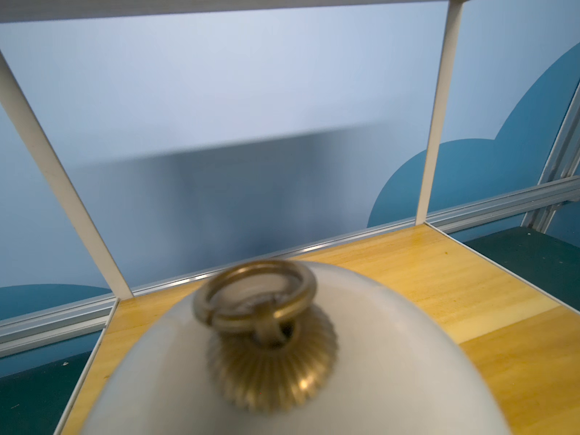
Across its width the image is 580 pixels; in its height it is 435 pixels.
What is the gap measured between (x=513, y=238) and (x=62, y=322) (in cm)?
74.2

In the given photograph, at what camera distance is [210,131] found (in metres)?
0.30

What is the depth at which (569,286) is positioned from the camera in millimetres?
358

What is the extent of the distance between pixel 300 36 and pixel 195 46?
0.12 meters

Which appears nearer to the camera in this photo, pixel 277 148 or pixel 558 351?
pixel 558 351

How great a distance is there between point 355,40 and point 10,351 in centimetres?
53.3

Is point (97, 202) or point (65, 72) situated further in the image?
point (97, 202)

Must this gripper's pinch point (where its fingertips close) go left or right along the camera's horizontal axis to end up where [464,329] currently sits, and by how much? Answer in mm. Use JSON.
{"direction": "right", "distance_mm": 103}

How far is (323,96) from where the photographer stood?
1.082 ft

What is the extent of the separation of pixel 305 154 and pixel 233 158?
0.329 feet

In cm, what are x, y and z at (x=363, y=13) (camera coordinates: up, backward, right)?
(22.9, -31.3, 8.9)

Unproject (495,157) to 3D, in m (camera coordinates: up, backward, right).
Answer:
(0.102, -0.457, 0.381)

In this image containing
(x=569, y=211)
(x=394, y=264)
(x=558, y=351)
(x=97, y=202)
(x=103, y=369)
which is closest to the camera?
(x=558, y=351)

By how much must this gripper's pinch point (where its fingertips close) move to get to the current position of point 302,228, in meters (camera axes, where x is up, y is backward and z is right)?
(0.039, -0.301, 0.020)

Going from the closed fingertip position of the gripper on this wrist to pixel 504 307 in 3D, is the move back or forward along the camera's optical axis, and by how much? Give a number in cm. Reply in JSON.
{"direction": "forward", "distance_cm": 5.7}

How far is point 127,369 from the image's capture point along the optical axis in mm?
69

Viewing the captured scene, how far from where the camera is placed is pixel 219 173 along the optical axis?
1.066 ft

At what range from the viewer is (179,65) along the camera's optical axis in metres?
0.27

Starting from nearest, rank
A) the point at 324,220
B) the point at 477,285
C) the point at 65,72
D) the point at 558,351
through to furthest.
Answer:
the point at 558,351 → the point at 477,285 → the point at 65,72 → the point at 324,220

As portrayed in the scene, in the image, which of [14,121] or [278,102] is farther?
[278,102]

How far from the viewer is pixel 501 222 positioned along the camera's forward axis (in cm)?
49.9

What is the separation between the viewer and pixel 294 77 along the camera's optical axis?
0.31 metres

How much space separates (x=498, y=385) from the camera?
112mm

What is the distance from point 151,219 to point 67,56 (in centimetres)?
16.7

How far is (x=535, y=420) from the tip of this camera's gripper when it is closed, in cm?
11.0

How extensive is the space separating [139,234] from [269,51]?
267 millimetres

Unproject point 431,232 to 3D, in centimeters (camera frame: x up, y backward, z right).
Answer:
(-1.4, -22.7, 13.3)
